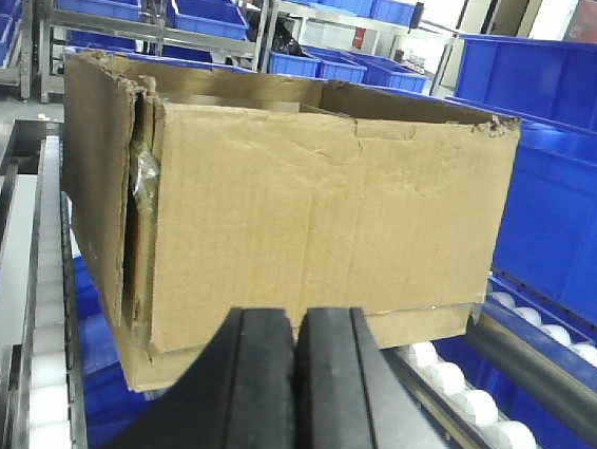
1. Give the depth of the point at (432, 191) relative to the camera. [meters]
0.405 meters
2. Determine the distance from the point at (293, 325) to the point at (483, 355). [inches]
8.3 inches
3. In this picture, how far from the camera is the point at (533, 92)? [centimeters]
98.6 centimeters
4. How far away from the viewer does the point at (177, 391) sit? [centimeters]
7.9 centimeters
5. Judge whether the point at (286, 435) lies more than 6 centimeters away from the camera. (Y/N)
Y
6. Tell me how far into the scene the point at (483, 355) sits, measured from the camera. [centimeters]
48.5 centimeters
